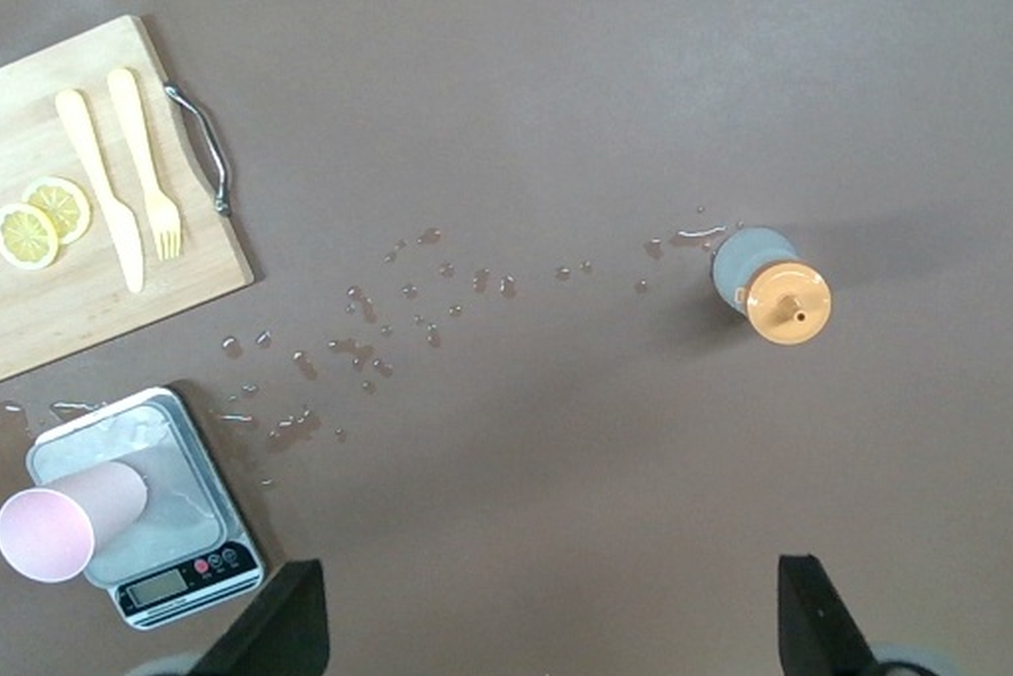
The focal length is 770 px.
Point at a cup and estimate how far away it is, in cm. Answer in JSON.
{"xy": [52, 528], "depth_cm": 56.8}
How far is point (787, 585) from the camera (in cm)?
14.2
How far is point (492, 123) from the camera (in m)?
0.63
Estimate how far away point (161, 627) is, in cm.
72.3
